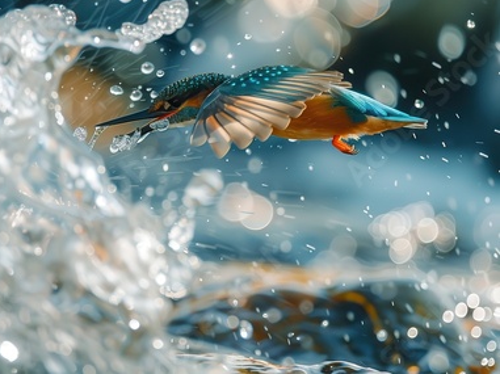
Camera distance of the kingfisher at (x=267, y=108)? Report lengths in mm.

692

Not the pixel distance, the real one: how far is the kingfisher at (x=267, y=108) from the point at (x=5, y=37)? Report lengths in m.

0.134

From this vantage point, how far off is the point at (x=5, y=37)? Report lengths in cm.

71.5

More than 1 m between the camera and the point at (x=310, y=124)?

no

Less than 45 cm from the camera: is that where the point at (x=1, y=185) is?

no

